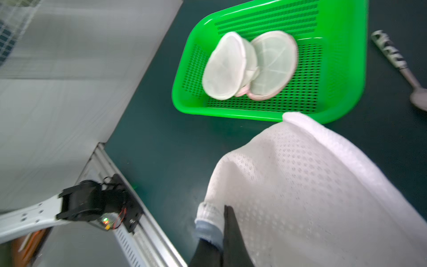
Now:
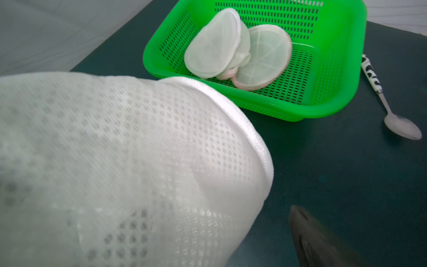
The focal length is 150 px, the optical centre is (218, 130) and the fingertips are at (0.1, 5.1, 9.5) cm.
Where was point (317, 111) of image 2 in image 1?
[331, 116]
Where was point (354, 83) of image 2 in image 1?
[359, 81]
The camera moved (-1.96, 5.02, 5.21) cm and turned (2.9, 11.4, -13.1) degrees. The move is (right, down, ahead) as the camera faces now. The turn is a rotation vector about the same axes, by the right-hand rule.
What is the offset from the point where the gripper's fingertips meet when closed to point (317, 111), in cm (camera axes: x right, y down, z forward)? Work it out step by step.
Match in image 1: (331, 116)
Lens distortion: small
Corrected for the turn = (331, 116) rotated by (-2.9, -11.4, 13.1) degrees = (289, 145)
Disparity in y = 145 − 111 = 34 px
Pixels from centre = 145 − 130 = 15 px
Depth = (focal length × move down − pixels from centre × move ahead) ÷ disparity = (150 × 5.02 − 15 × 5.21) ÷ 34 = (753 − 78.15) ÷ 34 = 674.85 ÷ 34 = 19.8 cm
Right of the camera ≈ 13.0 cm
Down from the camera ≈ -2.3 cm
From the fingertips = (right, down, depth) − fingertips = (13.0, -2.3, 19.8) − (0.1, 5.1, 9.5) = (12.9, -7.4, 10.3) cm
Would closing now pinch that exact spot? no
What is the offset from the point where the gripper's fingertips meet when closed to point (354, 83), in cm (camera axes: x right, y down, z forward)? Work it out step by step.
Match in image 1: (359, 81)
Lens distortion: small
Corrected for the turn = (359, 81) rotated by (-2.9, -11.4, 13.1) degrees = (315, 121)
Disparity in x = 315 − 354 = -39 px
Pixels from centre = 315 − 218 = 97 px
Depth = (focal length × move right − pixels from centre × move ahead) ÷ disparity = (150 × (-1.96) − 97 × 5.21) ÷ (-39) = (-294 − 505.37) ÷ (-39) = -799.37 ÷ (-39) = 20.5 cm
Right of the camera ≈ 18.5 cm
Down from the camera ≈ -5.9 cm
From the fingertips = (right, down, depth) − fingertips = (18.5, -5.9, 20.5) − (0.1, 5.1, 9.5) = (18.4, -11.0, 11.0) cm
Would closing now pinch that exact spot? no
